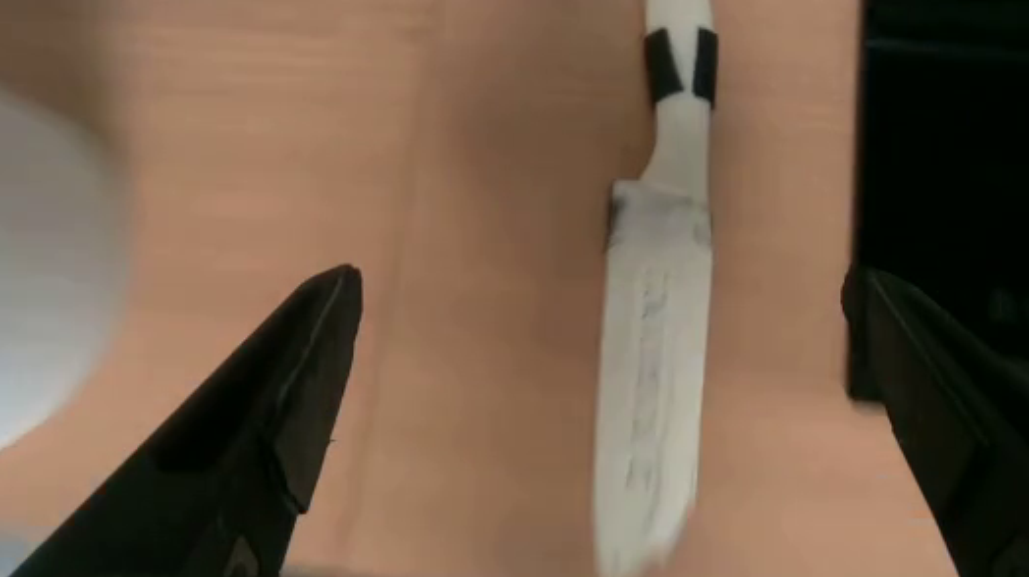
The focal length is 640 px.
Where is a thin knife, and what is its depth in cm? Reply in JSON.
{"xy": [656, 336], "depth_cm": 25.6}
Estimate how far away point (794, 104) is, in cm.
28.4
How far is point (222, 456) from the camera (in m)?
0.078
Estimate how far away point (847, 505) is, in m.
0.258
